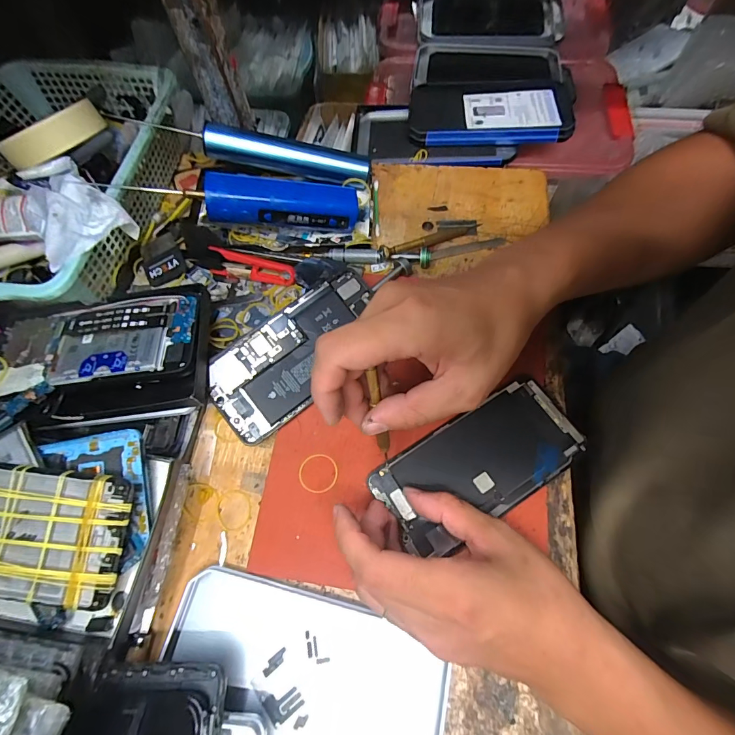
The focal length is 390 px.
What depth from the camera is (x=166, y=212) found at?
15.52 inches

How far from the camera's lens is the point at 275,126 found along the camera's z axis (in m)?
0.592

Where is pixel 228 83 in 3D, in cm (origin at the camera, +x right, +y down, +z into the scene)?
(-11.9, -24.4, 33.2)

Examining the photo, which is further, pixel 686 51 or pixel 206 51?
pixel 686 51

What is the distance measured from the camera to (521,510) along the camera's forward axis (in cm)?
27.2

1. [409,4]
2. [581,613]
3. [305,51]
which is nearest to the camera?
[581,613]

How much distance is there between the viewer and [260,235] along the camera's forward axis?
14.86 inches

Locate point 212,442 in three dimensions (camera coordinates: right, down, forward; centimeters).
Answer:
(-12.3, 6.0, 30.9)

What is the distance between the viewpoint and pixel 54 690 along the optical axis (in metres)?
0.191

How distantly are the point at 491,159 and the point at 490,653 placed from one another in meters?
0.438

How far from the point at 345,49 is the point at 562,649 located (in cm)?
82.7

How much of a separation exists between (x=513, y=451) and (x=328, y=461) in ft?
0.453

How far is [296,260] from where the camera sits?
36.2cm

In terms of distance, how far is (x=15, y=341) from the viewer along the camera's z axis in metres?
0.301

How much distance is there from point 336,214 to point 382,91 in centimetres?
27.2

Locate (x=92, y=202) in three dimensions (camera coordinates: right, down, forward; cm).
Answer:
(-21.4, -12.9, 30.1)

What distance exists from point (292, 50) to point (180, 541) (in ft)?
2.438

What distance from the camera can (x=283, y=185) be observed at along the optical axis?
341 millimetres

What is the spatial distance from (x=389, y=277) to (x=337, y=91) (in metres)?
0.459

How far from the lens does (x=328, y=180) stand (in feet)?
1.256

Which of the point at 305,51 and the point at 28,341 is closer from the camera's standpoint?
the point at 28,341

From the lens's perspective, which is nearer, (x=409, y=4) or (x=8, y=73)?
(x=8, y=73)

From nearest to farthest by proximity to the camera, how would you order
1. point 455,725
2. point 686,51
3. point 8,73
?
point 455,725, point 8,73, point 686,51
